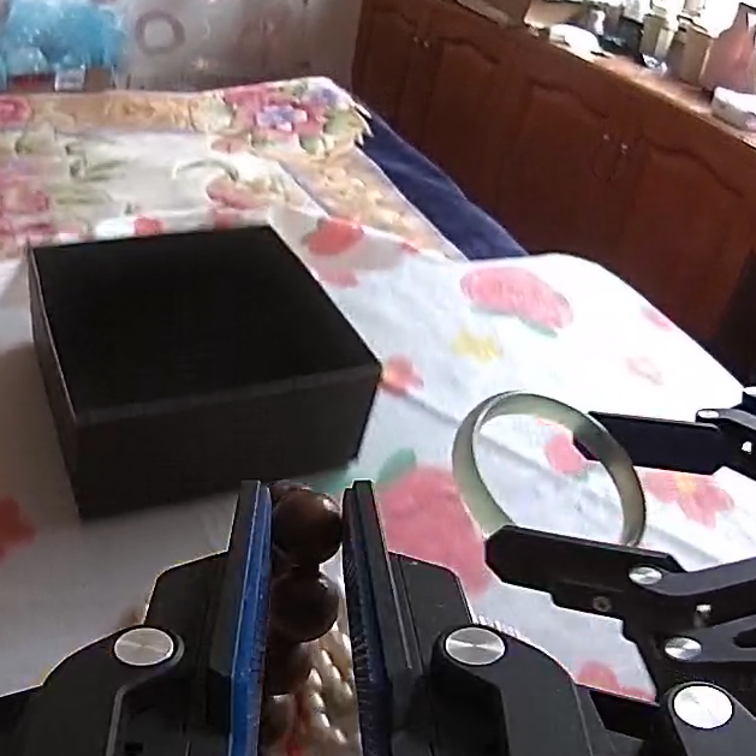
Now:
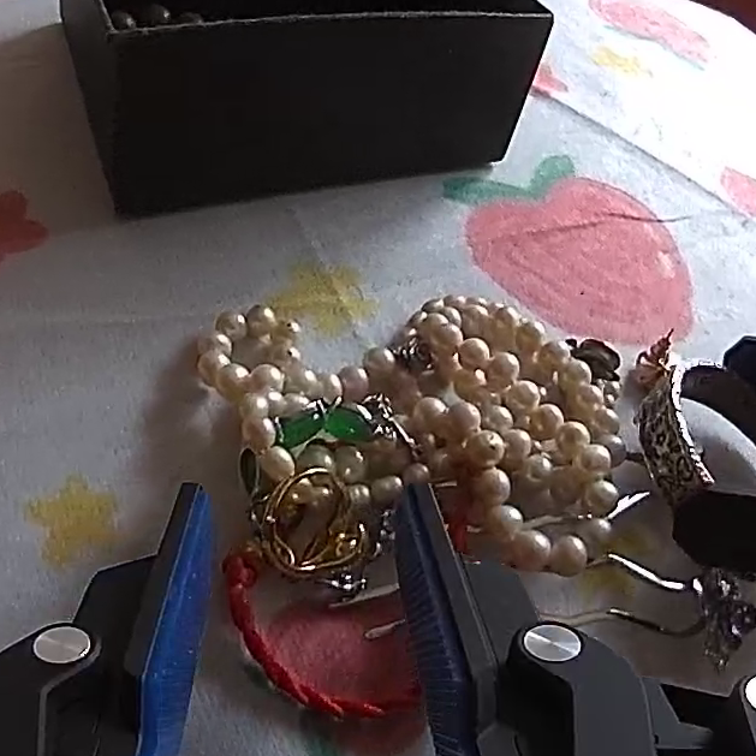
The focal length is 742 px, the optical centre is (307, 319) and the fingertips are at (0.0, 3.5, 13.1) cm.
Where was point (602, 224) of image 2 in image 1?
[430, 505]
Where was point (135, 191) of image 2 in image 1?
[92, 507]
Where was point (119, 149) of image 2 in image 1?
[80, 485]
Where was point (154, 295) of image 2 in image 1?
[109, 579]
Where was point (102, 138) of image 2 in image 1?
[68, 463]
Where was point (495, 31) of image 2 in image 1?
[335, 392]
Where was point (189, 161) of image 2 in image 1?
[127, 489]
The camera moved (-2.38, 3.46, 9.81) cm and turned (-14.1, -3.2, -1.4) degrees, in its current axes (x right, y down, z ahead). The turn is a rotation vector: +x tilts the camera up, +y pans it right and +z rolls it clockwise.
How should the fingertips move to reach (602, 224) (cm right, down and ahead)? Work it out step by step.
Same point in image 1: (430, 505)
Lens distortion: too large to triangulate
Depth by eye ~ 22.2 cm
Right of the camera ~ 9.4 cm
Down from the camera ~ -3.1 cm
From the fingertips = (right, down, depth) - fingertips = (9.4, -3.1, 22.2) - (0.0, 3.5, 13.1) = (9.4, -6.6, 9.1) cm
Is that point where the fingertips would close? no
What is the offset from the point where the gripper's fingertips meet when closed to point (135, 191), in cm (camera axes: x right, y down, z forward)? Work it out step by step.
Same point in image 1: (92, 507)
Lens distortion: too large to triangulate
Depth by eye ~ 18.6 cm
Right of the camera ~ -4.5 cm
Down from the camera ~ -3.3 cm
From the fingertips = (right, down, depth) - fingertips = (-4.5, -3.3, 18.6) - (0.0, 3.5, 13.1) = (-4.5, -6.8, 5.5) cm
Is that point where the fingertips would close? no
